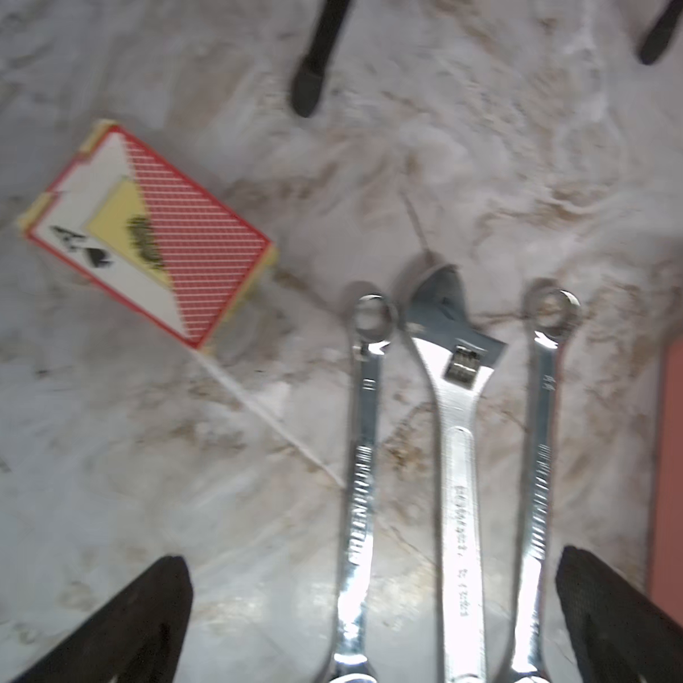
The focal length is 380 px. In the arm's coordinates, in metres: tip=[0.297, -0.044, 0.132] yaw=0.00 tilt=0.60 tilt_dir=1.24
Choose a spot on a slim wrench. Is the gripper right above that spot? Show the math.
Slim wrench: pixel (371, 316)
Going straight down, the gripper lands at: (327, 472)
Error right in the image ≈ 0.024 m
Error up in the image ≈ 0.082 m
Image right, in the arm's axes = (cos(yaw), sin(yaw)) = (cos(0.00), sin(0.00)) = (1.000, 0.000)
Image up, in the arm's axes = (-sin(yaw), cos(yaw)) = (0.000, 1.000)
Move = error right × image right + error up × image up = 0.024 × (1.000, 0.000) + 0.082 × (0.000, 1.000) = (0.024, 0.082) m
Goal = tip + move = (0.297, -0.044) + (0.024, 0.082) = (0.321, 0.038) m
Distance to move = √(0.024² + 0.082²) = 0.085 m
Lined up (within 0.02 m)? 0.085 ≥ 0.02, so no
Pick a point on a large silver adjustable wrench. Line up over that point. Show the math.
Large silver adjustable wrench: pixel (459, 354)
Going straight down, the gripper lands at: (327, 472)
Error right in the image ≈ 0.073 m
Error up in the image ≈ 0.062 m
Image right, in the arm's axes = (cos(yaw), sin(yaw)) = (cos(0.00), sin(0.00)) = (1.000, 0.000)
Image up, in the arm's axes = (-sin(yaw), cos(yaw)) = (0.000, 1.000)
Move = error right × image right + error up × image up = 0.073 × (1.000, 0.000) + 0.062 × (0.000, 1.000) = (0.073, 0.062) m
Goal = tip + move = (0.297, -0.044) + (0.073, 0.062) = (0.370, 0.018) m
Distance to move = √(0.073² + 0.062²) = 0.096 m
Already lined up (within 0.02 m)? 0.096 ≥ 0.02, so no
